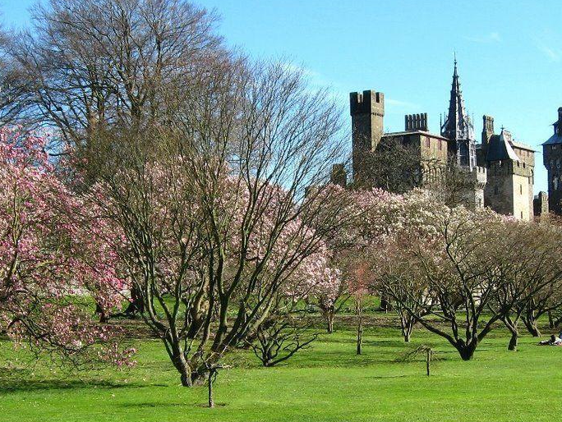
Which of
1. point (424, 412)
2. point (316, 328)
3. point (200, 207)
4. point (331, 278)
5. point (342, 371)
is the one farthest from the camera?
point (316, 328)

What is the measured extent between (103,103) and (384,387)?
74.1 ft

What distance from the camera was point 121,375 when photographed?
2549 centimetres

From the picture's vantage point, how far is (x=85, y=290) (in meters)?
26.0

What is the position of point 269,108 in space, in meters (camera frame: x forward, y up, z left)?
(21.25, 2.43, 0.29)

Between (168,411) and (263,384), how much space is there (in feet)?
19.5

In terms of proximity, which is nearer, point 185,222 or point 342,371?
point 185,222

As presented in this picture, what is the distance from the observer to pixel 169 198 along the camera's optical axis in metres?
21.9

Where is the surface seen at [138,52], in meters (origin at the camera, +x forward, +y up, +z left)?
(41.26, 7.40, 6.63)

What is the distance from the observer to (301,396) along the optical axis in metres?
21.1

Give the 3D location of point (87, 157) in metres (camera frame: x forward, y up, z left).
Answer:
(21.88, 1.33, 4.79)

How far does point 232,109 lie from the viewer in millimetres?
21129

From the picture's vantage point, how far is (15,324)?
23798 millimetres

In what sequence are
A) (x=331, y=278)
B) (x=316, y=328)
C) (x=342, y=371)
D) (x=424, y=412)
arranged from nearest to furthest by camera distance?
1. (x=424, y=412)
2. (x=342, y=371)
3. (x=331, y=278)
4. (x=316, y=328)

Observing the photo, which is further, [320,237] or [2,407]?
[320,237]

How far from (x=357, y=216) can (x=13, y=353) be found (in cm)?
1232

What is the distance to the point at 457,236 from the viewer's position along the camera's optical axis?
37.0 m

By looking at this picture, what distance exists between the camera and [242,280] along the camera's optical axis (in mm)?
26618

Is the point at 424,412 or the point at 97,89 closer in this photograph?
the point at 424,412

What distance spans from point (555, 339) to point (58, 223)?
82.4 ft

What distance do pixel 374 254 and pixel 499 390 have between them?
1706 cm

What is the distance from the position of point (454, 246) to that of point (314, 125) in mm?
20093

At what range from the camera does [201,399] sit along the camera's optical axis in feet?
66.2
